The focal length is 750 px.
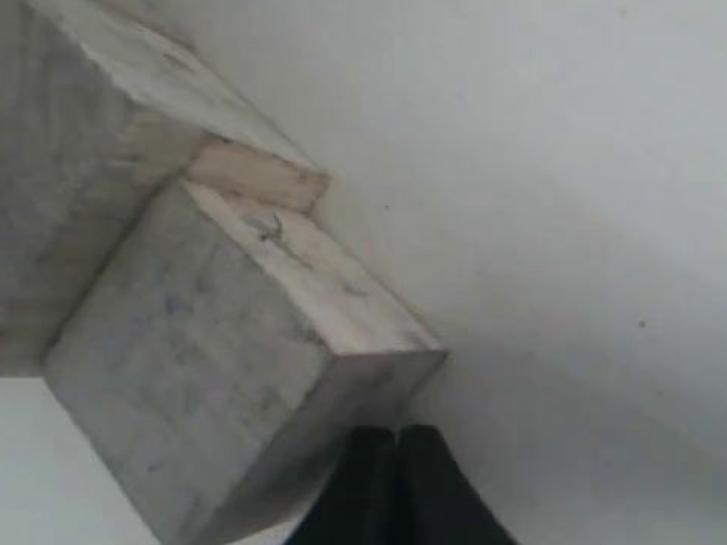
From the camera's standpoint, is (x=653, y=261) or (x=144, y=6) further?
(x=144, y=6)

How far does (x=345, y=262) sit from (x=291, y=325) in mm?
38

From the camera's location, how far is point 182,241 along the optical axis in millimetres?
102

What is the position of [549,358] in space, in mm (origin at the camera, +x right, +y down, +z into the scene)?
(30, 14, 119)

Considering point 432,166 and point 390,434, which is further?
point 432,166

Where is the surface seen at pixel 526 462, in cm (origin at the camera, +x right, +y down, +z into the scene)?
(2.6, 3.0, 11.9)

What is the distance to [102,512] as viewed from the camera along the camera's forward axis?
6.41 inches

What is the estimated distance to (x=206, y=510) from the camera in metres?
0.096

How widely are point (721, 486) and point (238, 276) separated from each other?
0.073 metres

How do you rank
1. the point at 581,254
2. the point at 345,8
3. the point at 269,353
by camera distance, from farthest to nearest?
the point at 345,8
the point at 581,254
the point at 269,353

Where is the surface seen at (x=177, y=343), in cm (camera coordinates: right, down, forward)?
(-2.5, 0.9, 10.1)

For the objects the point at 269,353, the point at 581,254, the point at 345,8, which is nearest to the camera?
the point at 269,353

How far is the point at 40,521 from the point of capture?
0.172 metres

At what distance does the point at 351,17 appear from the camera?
0.145 metres

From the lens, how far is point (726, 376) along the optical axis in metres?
0.106

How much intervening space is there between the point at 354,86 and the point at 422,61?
1.4 centimetres

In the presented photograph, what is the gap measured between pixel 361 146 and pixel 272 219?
2.9cm

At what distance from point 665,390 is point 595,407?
11 millimetres

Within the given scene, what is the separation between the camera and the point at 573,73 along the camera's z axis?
0.400 ft

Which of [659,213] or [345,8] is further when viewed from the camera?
[345,8]

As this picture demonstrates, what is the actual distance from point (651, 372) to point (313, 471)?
53 millimetres

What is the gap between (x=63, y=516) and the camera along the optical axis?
169mm

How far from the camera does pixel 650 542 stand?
10.9cm
